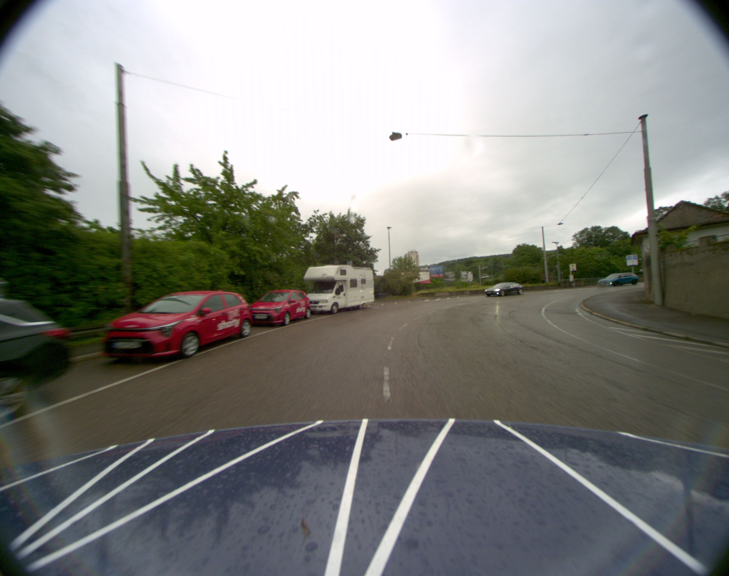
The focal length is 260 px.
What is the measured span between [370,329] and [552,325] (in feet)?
28.0

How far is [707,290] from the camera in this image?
10462mm

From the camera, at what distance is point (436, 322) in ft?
43.7

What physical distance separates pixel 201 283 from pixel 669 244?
2314cm

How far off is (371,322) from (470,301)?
1771 centimetres

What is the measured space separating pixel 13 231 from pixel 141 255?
177 inches

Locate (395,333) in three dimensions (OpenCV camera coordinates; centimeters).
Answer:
(122, 179, 1006)

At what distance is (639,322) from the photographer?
1156 centimetres

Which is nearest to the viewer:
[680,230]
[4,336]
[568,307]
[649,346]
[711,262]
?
[4,336]

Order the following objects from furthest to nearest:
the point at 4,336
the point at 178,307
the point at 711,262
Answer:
the point at 711,262 > the point at 178,307 > the point at 4,336

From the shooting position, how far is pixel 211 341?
6.43 meters

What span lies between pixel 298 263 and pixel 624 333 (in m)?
21.0

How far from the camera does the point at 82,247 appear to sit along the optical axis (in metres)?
7.80

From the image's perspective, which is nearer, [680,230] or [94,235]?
[94,235]

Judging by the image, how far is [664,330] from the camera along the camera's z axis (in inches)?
379

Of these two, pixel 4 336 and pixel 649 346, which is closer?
pixel 4 336

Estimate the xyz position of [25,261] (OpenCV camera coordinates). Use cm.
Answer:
(-843, -66, 642)

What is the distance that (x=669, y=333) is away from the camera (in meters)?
9.15

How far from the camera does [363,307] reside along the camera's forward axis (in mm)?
18199

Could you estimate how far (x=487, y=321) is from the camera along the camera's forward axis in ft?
42.9

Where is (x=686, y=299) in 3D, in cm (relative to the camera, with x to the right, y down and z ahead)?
(1465, 52, 1161)

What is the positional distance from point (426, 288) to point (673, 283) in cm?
3154

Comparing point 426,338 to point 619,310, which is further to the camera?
point 619,310
